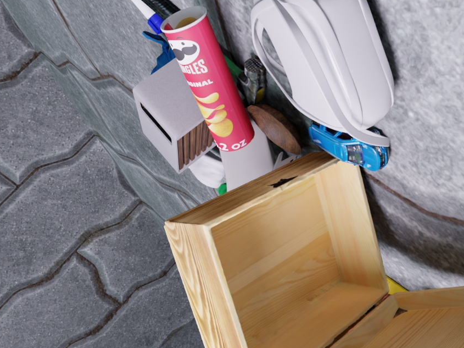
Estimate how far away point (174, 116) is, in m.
0.905
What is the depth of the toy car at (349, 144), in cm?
66.1
